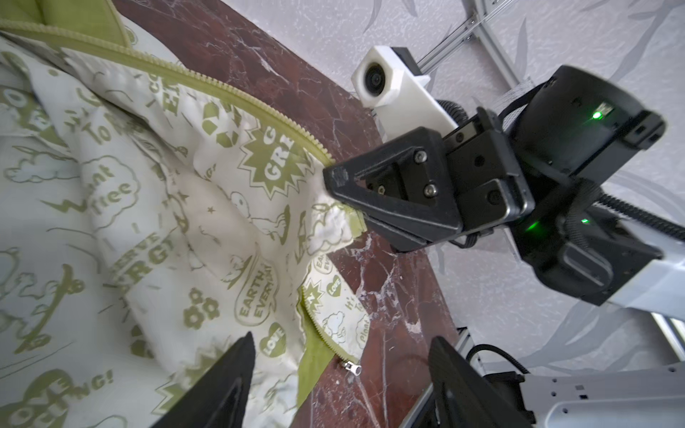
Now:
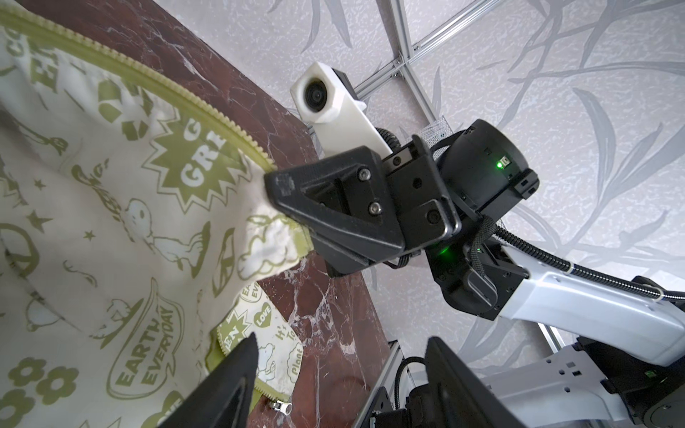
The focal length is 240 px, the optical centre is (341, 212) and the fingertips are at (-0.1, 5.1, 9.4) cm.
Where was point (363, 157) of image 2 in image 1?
[419, 139]
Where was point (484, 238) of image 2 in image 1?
[584, 207]
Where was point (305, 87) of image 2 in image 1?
[364, 72]
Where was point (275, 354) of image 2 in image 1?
[345, 321]
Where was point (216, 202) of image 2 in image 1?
[291, 190]
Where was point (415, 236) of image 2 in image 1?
[474, 217]
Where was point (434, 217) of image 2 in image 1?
[495, 197]
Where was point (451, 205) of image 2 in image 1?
[521, 182]
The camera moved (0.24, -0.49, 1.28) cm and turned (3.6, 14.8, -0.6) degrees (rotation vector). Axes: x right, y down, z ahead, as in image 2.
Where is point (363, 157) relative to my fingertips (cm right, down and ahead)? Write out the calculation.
In image 1: (419, 139)
Lens distortion: small
Corrected for the turn = (419, 139) rotated by (-3.6, -14.8, 0.6) degrees = (354, 159)
Parallax in x = 354 - 363 = -9 px, too small to triangulate
Estimated depth ≈ 14.8 cm
Right of the camera ≈ 1.3 cm
Down from the camera ≈ -3.2 cm
Offset = (right, down, depth) - fingertips = (1.3, -3.2, 14.8) - (-0.1, 5.1, 9.4) = (1.4, -8.3, 5.4) cm
Would closing now pinch that exact spot? no
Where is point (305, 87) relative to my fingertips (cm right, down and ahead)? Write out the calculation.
In image 1: (364, 72)
Lens distortion: small
Corrected for the turn = (364, 72) rotated by (-3.6, -14.8, 0.6) degrees = (303, 90)
Parallax in y = 90 - 87 = 3 px, too small to triangulate
Estimated depth ≈ 17.7 cm
Right of the camera ≈ -2.7 cm
Down from the camera ≈ -8.7 cm
Offset = (right, down, depth) - fingertips = (-2.7, -8.7, 17.7) - (-0.1, 5.1, 9.4) = (-2.6, -13.8, 8.3) cm
Would closing now pinch that exact spot? no
